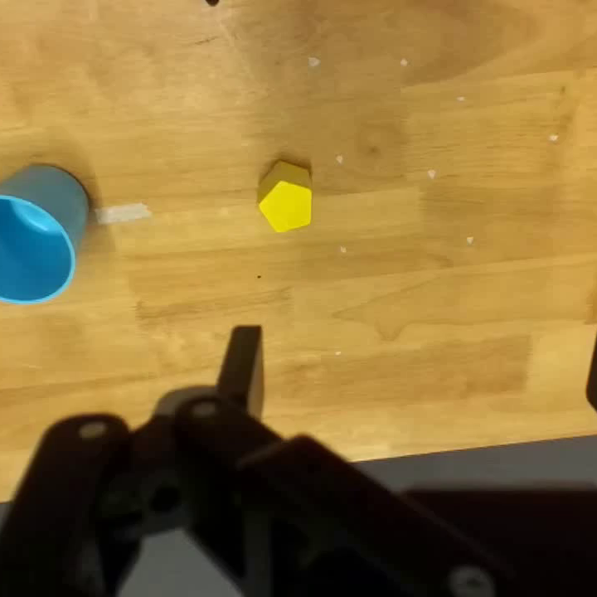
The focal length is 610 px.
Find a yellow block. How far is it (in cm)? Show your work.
Position in the image: (285, 193)
Edge pixels: (284, 162), (284, 230)
Size in the image = 230 - 162 = 68 px
True size: about 5.1 cm
Depth = focal length * true size / size in the image = 610 * 5.1 / 68 = 45.8 cm
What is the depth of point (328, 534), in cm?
7.9
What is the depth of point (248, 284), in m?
0.513
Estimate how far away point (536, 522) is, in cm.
8.8
